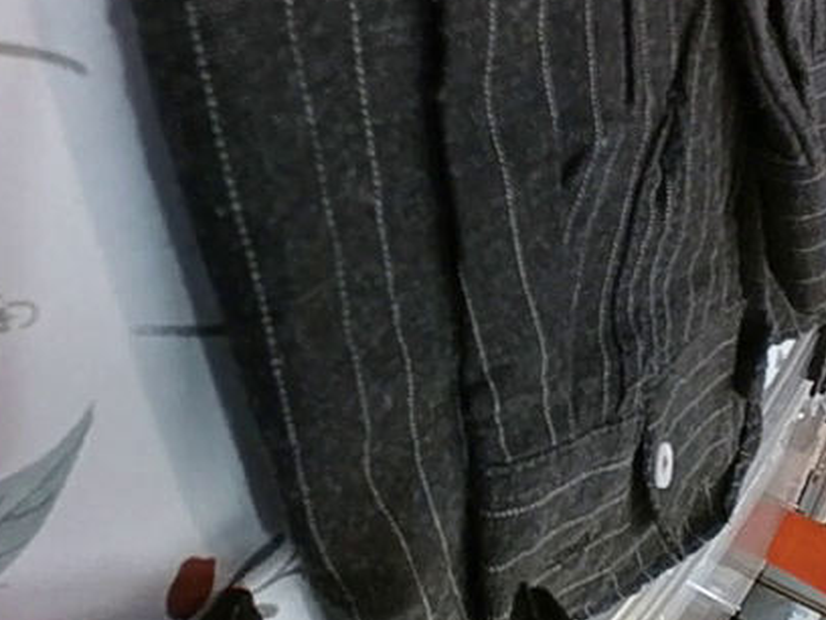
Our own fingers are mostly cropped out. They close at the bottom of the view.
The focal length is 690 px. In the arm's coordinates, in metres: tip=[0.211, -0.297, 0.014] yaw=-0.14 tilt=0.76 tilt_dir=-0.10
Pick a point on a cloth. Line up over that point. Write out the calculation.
Cloth: pixel (492, 53)
Going straight down, the gripper lands at: (381, 613)
Gap right in the image: about 0.025 m
Gap up in the image: about 0.076 m
Image right, in the arm's axes = (cos(yaw), sin(yaw)) = (cos(-0.14), sin(-0.14)) = (0.990, -0.140)
Image up, in the arm's axes = (-sin(yaw), cos(yaw)) = (0.140, 0.990)
Move = gap right * image right + gap up * image up = 0.025 * (0.990, -0.140) + 0.076 * (0.140, 0.990) = (0.035, 0.072) m
Goal = tip + move = (0.211, -0.297) + (0.035, 0.072) = (0.246, -0.225) m
Length of the move = sqrt(0.035^2 + 0.072^2) = 0.080 m
Lined up to begin with (within 0.02 m)? 0.080 >= 0.02, so no
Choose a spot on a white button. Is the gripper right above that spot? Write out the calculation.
White button: pixel (663, 475)
Going straight down, the gripper lands at: (381, 613)
Gap right in the image: about 0.087 m
Gap up in the image: about -0.023 m (measured parallel to the ground, though from here the point appears above the landing spot)
Image right, in the arm's axes = (cos(yaw), sin(yaw)) = (cos(-0.14), sin(-0.14)) = (0.990, -0.140)
Image up, in the arm's axes = (-sin(yaw), cos(yaw)) = (0.140, 0.990)
Move = gap right * image right + gap up * image up = 0.087 * (0.990, -0.140) + (-0.023) * (0.140, 0.990) = (0.083, -0.035) m
Goal = tip + move = (0.211, -0.297) + (0.083, -0.035) = (0.294, -0.332) m
Length of the move = sqrt(0.083^2 + (-0.035)^2) = 0.090 m
Lined up (within 0.02 m)? 0.090 >= 0.02, so no
